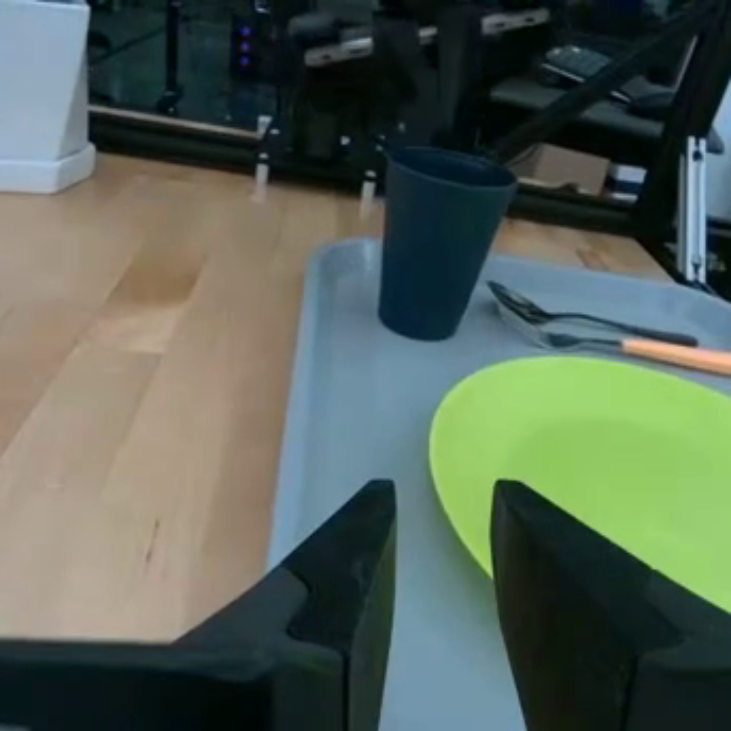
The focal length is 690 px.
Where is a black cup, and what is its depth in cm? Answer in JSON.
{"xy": [449, 190], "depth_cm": 40.4}
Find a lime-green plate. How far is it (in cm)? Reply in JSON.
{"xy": [723, 498], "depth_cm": 36.4}
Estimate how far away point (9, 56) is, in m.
0.502
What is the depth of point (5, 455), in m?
0.302
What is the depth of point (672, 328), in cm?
55.5
